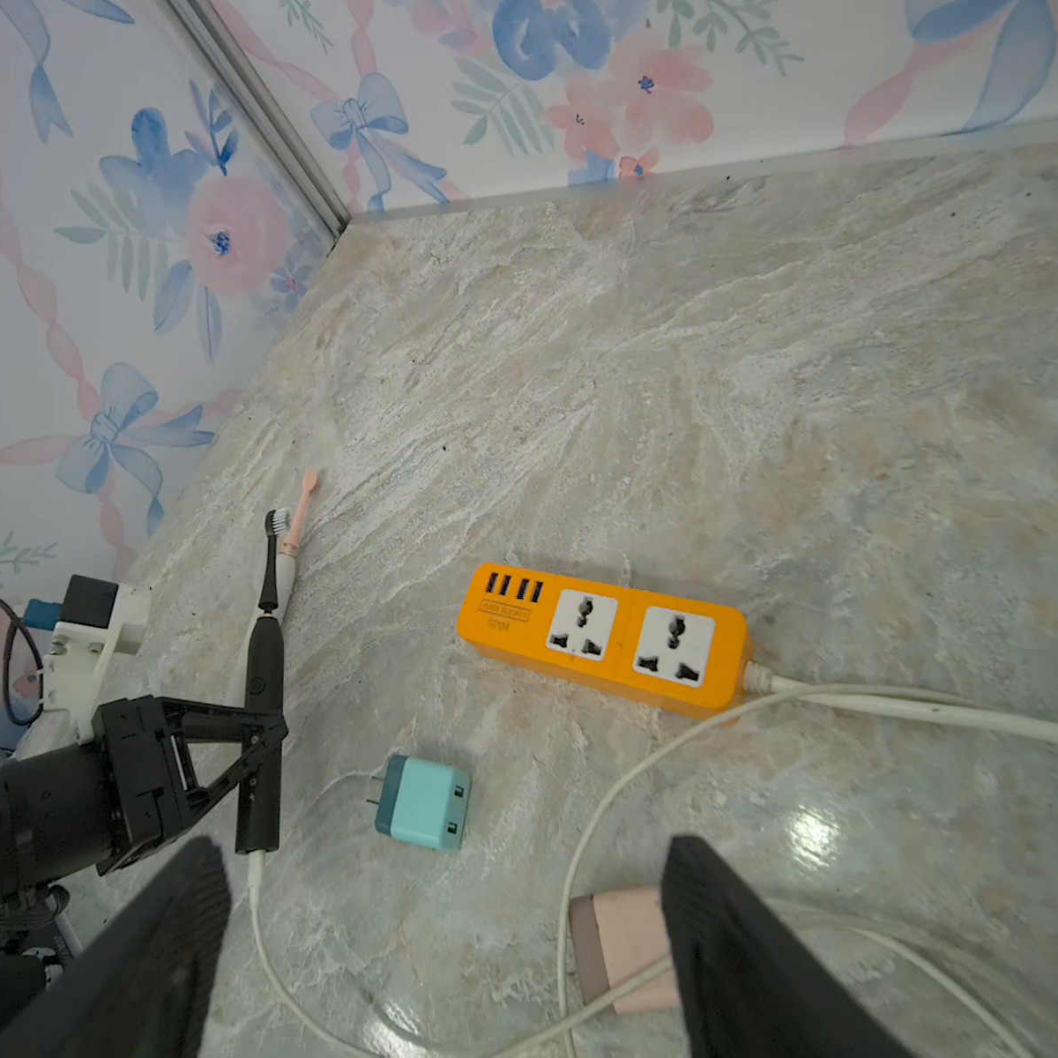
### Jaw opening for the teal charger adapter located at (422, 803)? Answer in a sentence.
The breadth of the teal charger adapter located at (422, 803) is about 5 cm.

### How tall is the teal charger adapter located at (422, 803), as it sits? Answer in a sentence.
As it sits, the teal charger adapter located at (422, 803) is 3 cm tall.

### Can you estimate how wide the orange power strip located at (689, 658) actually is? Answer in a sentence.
To fit around the orange power strip located at (689, 658), the fingers should spread 5 cm.

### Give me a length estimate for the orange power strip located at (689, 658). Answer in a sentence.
The length of the orange power strip located at (689, 658) is about 16 cm.

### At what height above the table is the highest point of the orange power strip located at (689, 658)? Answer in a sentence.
Measured up from the table, the highest point of the orange power strip located at (689, 658) is at 3 cm.

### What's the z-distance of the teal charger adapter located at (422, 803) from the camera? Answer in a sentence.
From the look of it, the teal charger adapter located at (422, 803) is 33 cm from the camera.

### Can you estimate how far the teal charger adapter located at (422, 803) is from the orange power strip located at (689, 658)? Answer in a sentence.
Taking depth into account, the orange power strip located at (689, 658) and the teal charger adapter located at (422, 803) are 16 cm apart.

